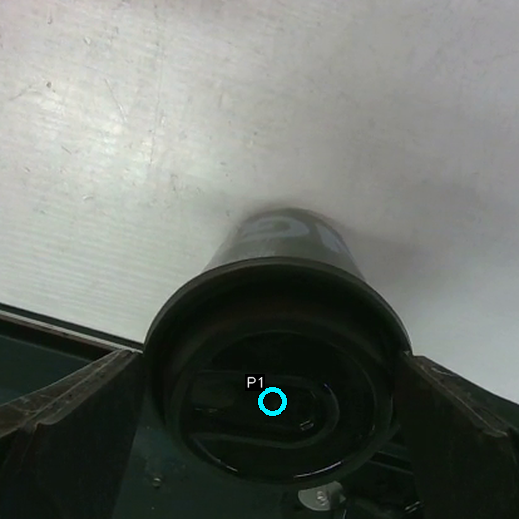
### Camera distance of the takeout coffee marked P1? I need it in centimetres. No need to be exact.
15

